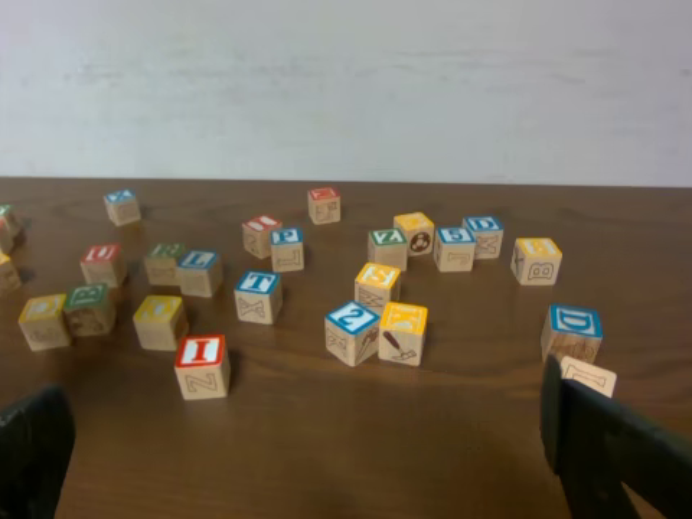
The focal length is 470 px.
Operator: Are my fingertips within 20 centimetres of the J-marked block near [573, 332]? Yes or no?
Robot: No.
Operator: Are the gripper fingertips closer than 69 centimetres to the red-lettered block near [101, 261]? Yes or no?
Robot: Yes.
Operator: Tell me how far the end effector's fingertips are from the wooden cube near [201, 366]. [centimeters] Roughly is fine. Digits only.
Robot: 22
